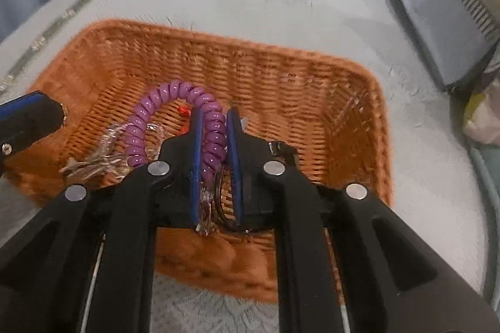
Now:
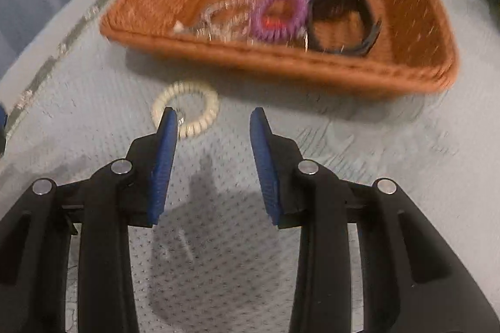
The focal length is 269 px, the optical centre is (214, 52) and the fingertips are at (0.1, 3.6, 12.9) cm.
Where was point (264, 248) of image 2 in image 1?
out of view
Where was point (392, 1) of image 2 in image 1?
[333, 131]
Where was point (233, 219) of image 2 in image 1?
out of view
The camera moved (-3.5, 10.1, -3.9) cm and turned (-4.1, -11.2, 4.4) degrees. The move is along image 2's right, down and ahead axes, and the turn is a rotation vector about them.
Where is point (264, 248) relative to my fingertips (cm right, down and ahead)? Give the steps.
In image 1: out of view, so can't triangulate
Estimated depth ~ 13.0 cm
Right of the camera ~ 3.0 cm
Down from the camera ~ 12.0 cm
From the fingertips = (right, down, depth) - fingertips = (3.0, 12.0, 13.0) - (0.1, 3.6, 12.9) = (2.9, 8.4, 0.1) cm
Between the fingers? no
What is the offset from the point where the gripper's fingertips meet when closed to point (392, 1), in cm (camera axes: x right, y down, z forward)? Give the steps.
In image 1: (333, 131)
Lens distortion: too large to triangulate
Estimated depth ~ 23.7 cm
Right of the camera ~ 18.9 cm
Down from the camera ~ -5.4 cm
From the fingertips = (right, down, depth) - fingertips = (18.9, -5.4, 23.7) - (0.1, 3.6, 12.9) = (18.8, -9.0, 10.8) cm
Between the fingers? no
